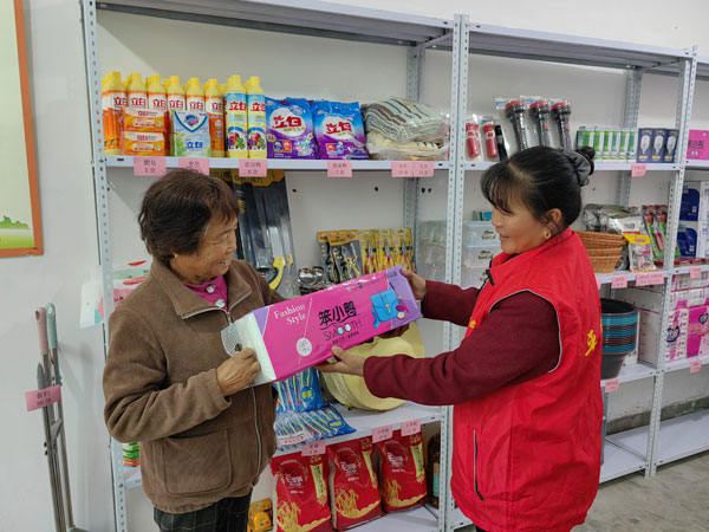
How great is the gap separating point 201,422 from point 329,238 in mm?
1252

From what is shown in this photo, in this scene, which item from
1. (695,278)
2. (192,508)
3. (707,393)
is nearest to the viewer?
(192,508)

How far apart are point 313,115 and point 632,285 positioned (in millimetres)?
2108

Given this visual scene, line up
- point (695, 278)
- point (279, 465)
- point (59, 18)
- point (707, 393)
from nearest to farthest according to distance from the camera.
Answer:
point (59, 18) → point (279, 465) → point (695, 278) → point (707, 393)

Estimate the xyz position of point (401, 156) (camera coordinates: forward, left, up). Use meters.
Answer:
(2.14, -0.19, 0.45)

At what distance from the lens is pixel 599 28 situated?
3090mm

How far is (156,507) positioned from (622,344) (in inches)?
97.1

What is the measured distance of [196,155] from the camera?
5.74 feet

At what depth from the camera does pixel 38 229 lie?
2002 mm

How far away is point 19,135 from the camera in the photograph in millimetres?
1926

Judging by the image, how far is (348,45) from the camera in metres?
2.44

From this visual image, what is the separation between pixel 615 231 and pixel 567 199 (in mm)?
1801

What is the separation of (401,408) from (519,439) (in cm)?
116

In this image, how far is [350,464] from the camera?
8.03ft

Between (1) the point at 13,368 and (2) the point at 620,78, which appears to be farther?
(2) the point at 620,78

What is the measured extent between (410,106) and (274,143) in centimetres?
64

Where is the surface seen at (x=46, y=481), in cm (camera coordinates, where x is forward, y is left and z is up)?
(213, 127, -89)

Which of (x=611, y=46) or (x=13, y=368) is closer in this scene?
(x=13, y=368)

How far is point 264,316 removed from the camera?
1.31 metres

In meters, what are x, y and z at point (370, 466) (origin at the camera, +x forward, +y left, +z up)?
(2.49, -0.08, -0.97)

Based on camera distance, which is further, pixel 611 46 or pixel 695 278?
pixel 695 278

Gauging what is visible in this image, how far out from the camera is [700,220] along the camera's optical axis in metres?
3.06

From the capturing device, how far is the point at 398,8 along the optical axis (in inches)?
99.9
